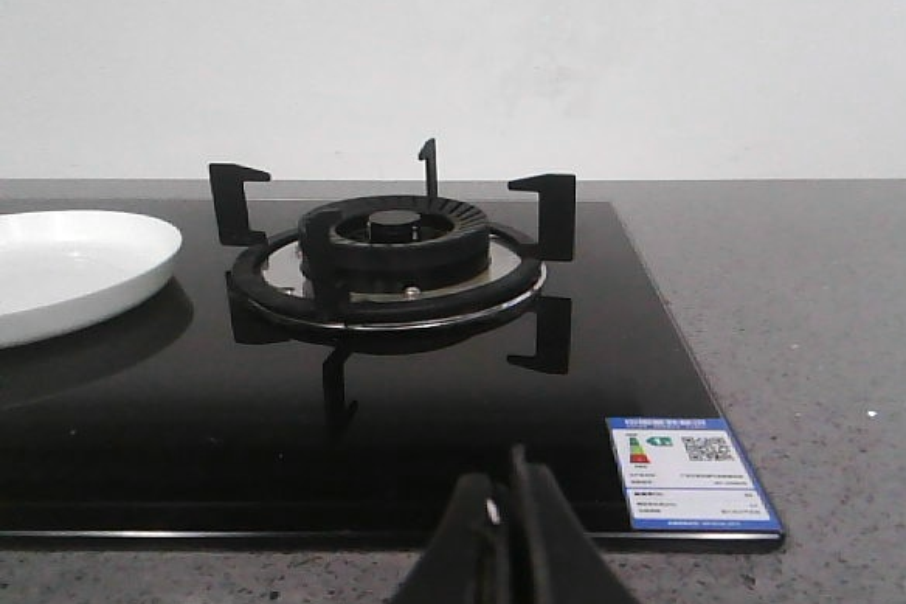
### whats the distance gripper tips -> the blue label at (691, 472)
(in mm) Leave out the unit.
168

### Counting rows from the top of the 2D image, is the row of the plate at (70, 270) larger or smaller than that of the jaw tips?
smaller

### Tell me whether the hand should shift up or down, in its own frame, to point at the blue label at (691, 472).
down

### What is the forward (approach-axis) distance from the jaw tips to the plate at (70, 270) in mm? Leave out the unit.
330

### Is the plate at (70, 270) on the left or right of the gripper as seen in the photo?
left

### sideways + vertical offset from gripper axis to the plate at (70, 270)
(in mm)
left: 250; down: 59

